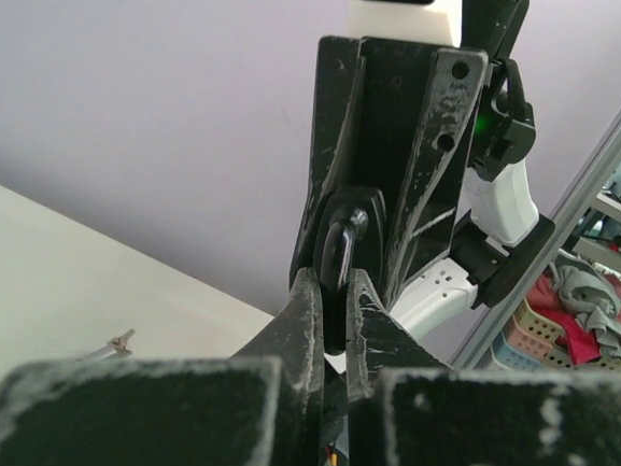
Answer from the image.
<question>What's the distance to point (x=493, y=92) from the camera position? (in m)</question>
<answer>0.300</answer>
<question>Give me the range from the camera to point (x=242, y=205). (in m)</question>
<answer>0.777</answer>
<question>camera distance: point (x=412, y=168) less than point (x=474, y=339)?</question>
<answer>yes</answer>
